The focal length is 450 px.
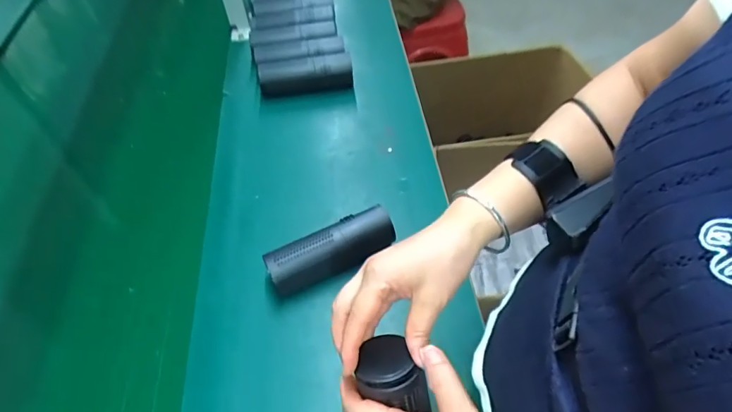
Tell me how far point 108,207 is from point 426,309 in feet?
4.53

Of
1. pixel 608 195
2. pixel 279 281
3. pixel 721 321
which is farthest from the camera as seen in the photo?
pixel 279 281

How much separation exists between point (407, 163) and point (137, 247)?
1198 mm

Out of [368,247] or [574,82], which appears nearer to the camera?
[368,247]

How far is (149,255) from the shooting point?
1.59 metres

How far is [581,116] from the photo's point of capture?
36.6 centimetres

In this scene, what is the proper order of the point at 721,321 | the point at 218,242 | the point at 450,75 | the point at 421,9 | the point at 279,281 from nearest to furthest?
the point at 721,321 < the point at 279,281 < the point at 218,242 < the point at 450,75 < the point at 421,9

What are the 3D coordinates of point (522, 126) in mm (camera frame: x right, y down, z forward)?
(528, -267, 1523)

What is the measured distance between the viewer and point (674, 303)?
0.18 meters

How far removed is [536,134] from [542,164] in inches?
1.23

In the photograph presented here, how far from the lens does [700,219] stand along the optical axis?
17.8 centimetres

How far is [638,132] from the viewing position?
0.22 m

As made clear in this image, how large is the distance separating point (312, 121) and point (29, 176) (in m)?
0.87

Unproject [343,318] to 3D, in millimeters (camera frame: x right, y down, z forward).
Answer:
(-18, 87, 350)

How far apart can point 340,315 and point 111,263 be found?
54.39 inches

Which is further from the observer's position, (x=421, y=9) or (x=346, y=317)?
(x=421, y=9)

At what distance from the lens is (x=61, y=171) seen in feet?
4.08

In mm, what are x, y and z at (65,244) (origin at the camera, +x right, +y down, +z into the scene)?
(-881, 113, 1327)

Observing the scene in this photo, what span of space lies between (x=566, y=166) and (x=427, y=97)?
0.98m

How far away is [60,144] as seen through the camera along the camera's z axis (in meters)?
1.26

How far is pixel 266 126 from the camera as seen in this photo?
793 millimetres

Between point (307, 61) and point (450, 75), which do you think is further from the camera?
point (450, 75)

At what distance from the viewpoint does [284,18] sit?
35.49 inches
